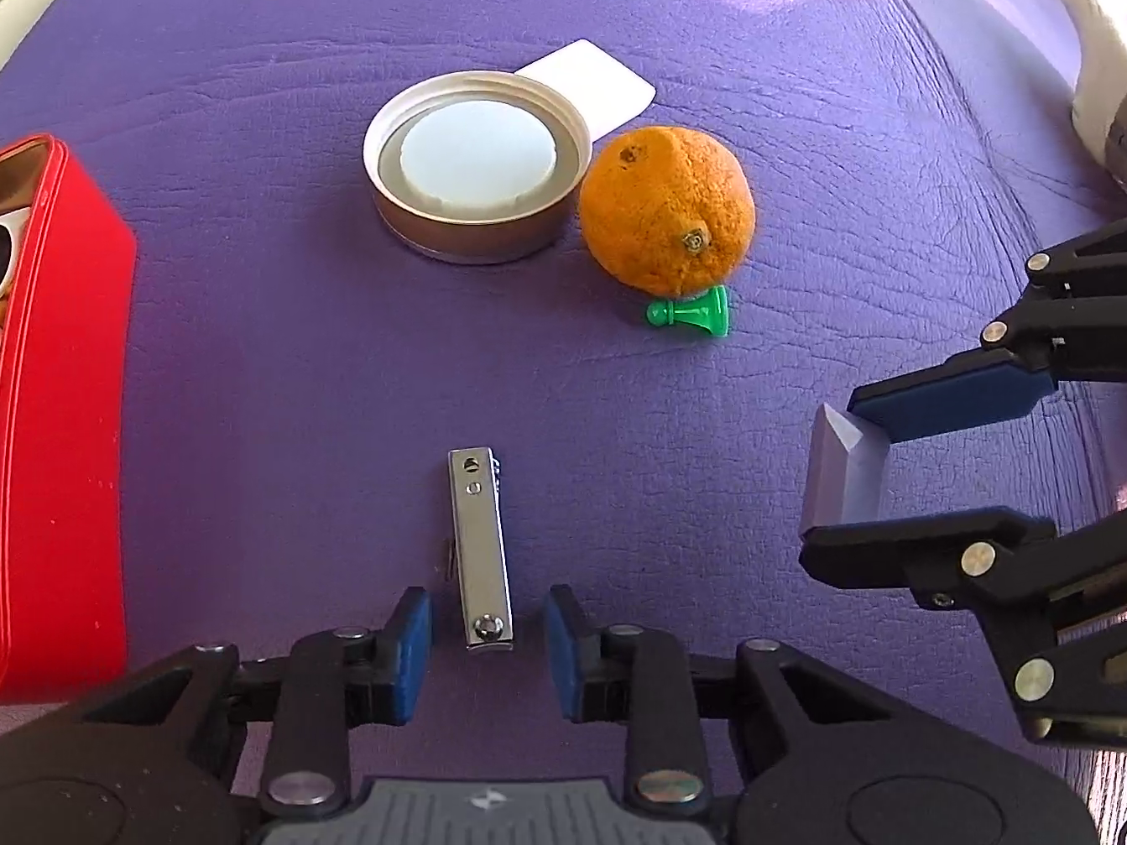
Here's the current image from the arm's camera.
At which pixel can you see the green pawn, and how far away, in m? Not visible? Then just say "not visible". <691, 310>, 0.184 metres
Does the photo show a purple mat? Yes
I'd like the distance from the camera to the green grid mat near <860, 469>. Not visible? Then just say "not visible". not visible
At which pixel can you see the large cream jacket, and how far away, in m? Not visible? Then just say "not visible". not visible
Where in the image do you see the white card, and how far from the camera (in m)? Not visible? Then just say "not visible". <595, 83>, 0.213 metres
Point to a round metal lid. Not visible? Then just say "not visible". <477, 171>
